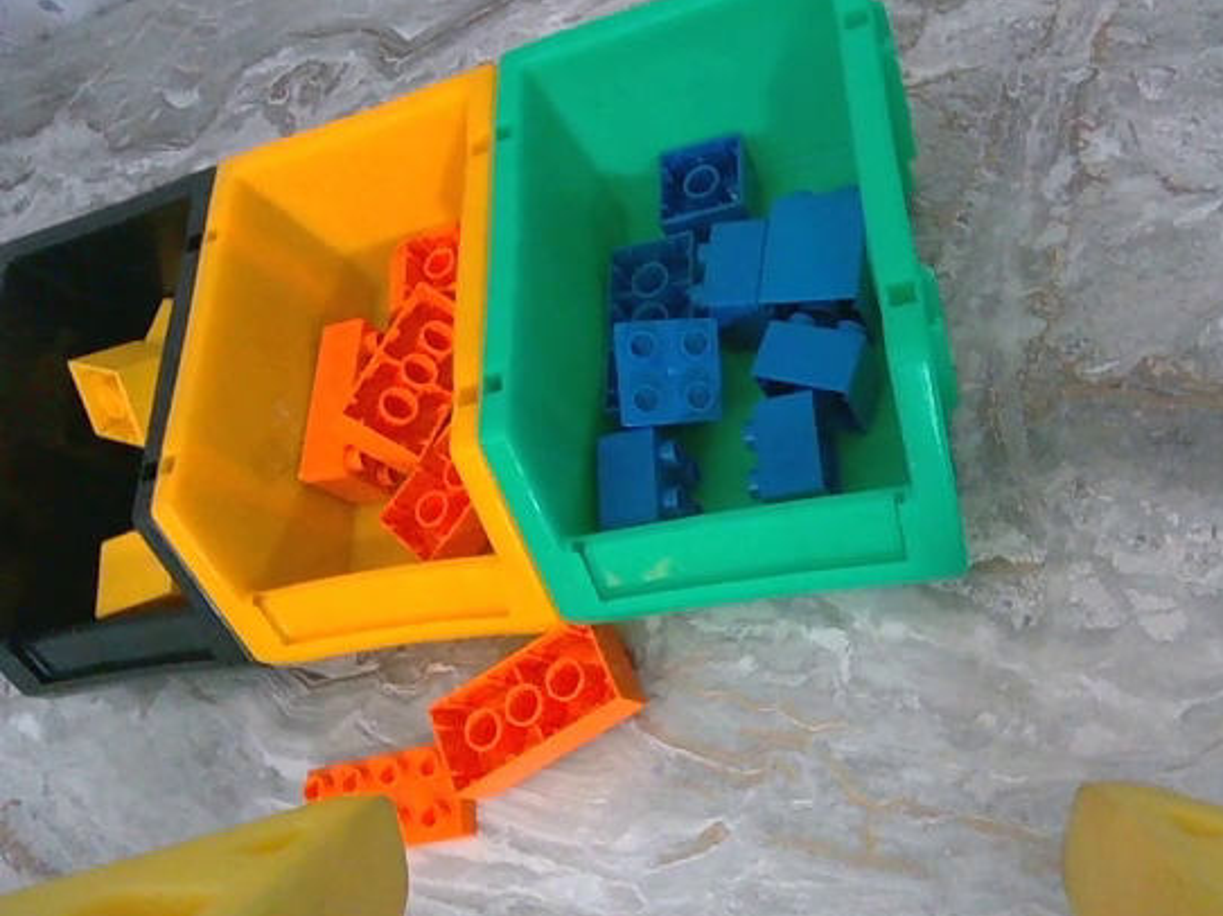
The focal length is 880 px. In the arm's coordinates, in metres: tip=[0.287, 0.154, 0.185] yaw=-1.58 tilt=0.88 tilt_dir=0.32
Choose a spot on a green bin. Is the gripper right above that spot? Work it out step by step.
Green bin: pixel (745, 567)
Going straight down, the gripper lands at: (964, 839)
Error right in the picture ≈ -0.047 m
Error up in the picture ≈ 0.072 m
Picture right, in the arm's axes = (cos(yaw), sin(yaw)) = (cos(-1.58), sin(-1.58)) = (-0.009, -1.000)
Picture up, in the arm's axes = (-sin(yaw), cos(yaw)) = (1.000, -0.009)
Move = error right * picture right + error up * picture up = -0.047 * (-0.009, -1.000) + 0.072 * (1.000, -0.009) = (0.072, 0.046) m
Target = tip + move = (0.287, 0.154) + (0.072, 0.046) = (0.359, 0.200) m
Distance to move = sqrt(0.072^2 + 0.046^2) = 0.085 m
Lined up (within 0.02 m)? 0.085 >= 0.02, so no
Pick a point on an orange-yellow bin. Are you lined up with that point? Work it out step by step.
Orange-yellow bin: pixel (384, 612)
Going straight down, the gripper lands at: (964, 839)
Error right in the picture ≈ -0.168 m
Error up in the picture ≈ 0.070 m
Picture right, in the arm's axes = (cos(yaw), sin(yaw)) = (cos(-1.58), sin(-1.58)) = (-0.009, -1.000)
Picture up, in the arm's axes = (-sin(yaw), cos(yaw)) = (1.000, -0.009)
Move = error right * picture right + error up * picture up = -0.168 * (-0.009, -1.000) + 0.070 * (1.000, -0.009) = (0.072, 0.167) m
Target = tip + move = (0.287, 0.154) + (0.072, 0.167) = (0.359, 0.321) m
Distance to move = sqrt(0.072^2 + 0.167^2) = 0.182 m
Lined up (within 0.02 m)? 0.182 >= 0.02, so no
